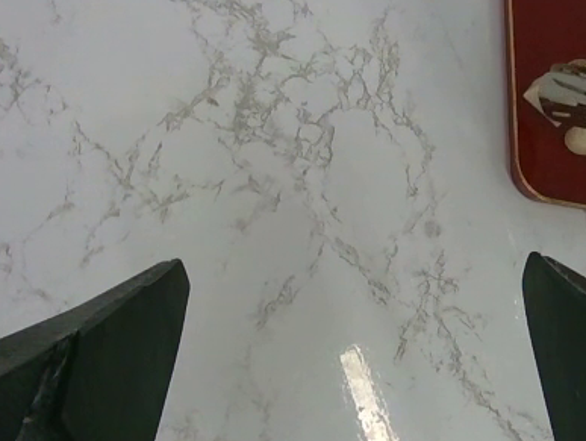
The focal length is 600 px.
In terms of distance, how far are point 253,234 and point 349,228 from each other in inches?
2.55

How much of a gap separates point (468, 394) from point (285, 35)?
285 mm

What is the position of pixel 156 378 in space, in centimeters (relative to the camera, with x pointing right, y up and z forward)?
(-2.9, -3.3, 13.1)

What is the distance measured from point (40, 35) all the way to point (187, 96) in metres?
0.10

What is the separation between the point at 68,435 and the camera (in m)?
0.09

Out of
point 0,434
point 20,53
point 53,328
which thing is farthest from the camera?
point 20,53

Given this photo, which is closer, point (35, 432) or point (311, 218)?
point (35, 432)

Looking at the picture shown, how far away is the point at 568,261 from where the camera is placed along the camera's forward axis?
1.407ft

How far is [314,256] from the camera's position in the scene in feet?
1.29

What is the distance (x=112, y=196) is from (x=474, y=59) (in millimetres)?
295

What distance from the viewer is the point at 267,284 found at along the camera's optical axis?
38.3 cm

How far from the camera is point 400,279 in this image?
0.40m

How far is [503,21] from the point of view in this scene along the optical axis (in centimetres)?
48.2

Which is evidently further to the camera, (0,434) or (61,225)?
(61,225)

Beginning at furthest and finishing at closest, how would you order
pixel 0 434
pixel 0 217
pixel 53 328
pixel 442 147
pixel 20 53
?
pixel 442 147 → pixel 20 53 → pixel 0 217 → pixel 53 328 → pixel 0 434

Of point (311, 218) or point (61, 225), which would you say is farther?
point (311, 218)

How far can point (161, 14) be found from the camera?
42.4 cm

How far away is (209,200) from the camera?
0.39 metres

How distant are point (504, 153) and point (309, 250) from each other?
176mm

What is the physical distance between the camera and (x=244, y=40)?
1.412 feet

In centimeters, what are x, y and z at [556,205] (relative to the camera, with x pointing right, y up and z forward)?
(20.2, 1.1, 43.5)

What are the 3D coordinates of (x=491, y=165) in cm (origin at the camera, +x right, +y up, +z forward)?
(15.2, 4.2, 43.9)

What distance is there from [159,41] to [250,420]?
25.7 cm
